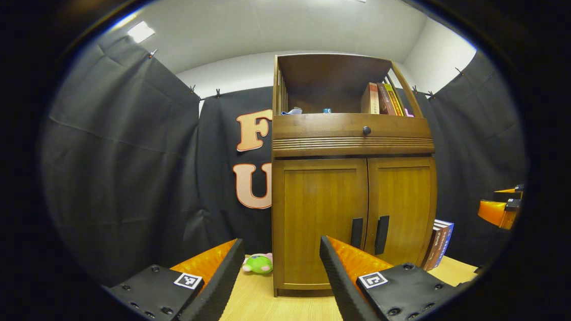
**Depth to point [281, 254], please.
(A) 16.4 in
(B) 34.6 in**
A

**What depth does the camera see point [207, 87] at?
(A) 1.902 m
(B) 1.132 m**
A

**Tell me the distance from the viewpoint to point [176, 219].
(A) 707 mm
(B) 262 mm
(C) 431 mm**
A

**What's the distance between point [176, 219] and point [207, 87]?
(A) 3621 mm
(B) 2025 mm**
B

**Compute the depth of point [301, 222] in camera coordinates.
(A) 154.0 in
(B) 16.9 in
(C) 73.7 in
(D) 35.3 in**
B

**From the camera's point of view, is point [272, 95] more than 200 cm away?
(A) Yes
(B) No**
B

